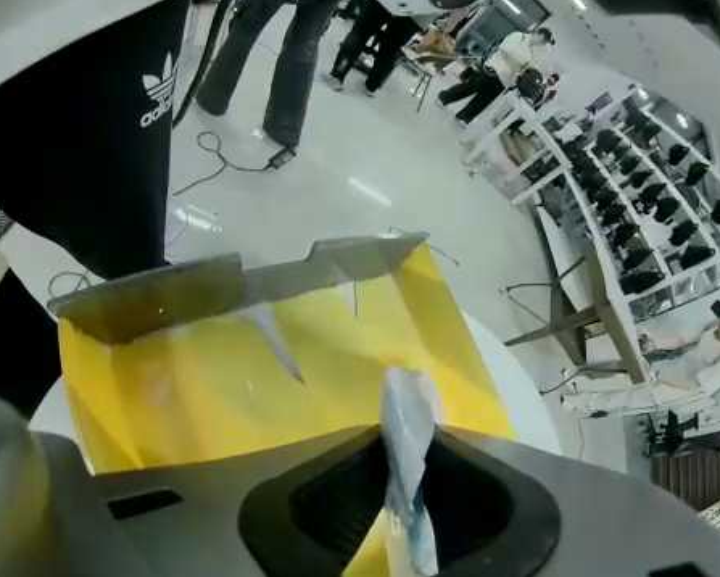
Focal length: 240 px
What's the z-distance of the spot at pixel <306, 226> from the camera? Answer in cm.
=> 105.7
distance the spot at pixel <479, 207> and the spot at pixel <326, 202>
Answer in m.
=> 1.332
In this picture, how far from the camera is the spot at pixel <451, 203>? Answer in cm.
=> 163.7
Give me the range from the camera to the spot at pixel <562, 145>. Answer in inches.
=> 84.8
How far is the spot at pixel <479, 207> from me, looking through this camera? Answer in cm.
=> 180.5
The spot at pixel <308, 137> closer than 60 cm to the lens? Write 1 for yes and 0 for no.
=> 0
